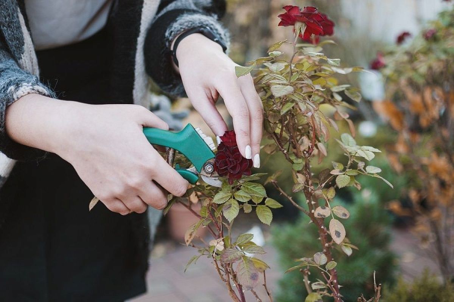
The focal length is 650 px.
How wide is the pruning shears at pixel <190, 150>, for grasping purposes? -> roughly 0.06 m
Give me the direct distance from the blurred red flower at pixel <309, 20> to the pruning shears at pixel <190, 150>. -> Straight line: 0.22 m.
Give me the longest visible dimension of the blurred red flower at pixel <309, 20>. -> I'd put the blurred red flower at pixel <309, 20> at 0.07 m.
